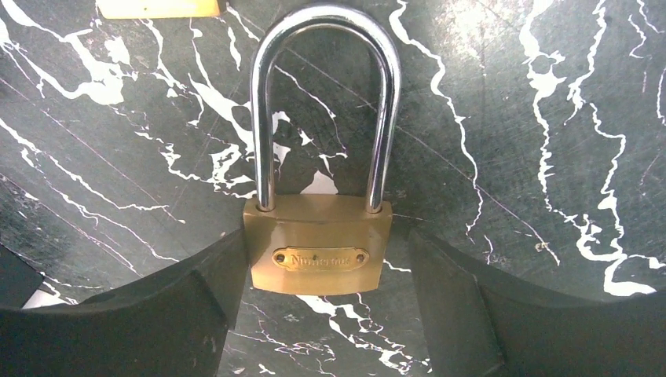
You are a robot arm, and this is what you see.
closest to end effector among the steel shackle at 317,16 and the steel-shackled brass padlock at 315,233: The steel-shackled brass padlock
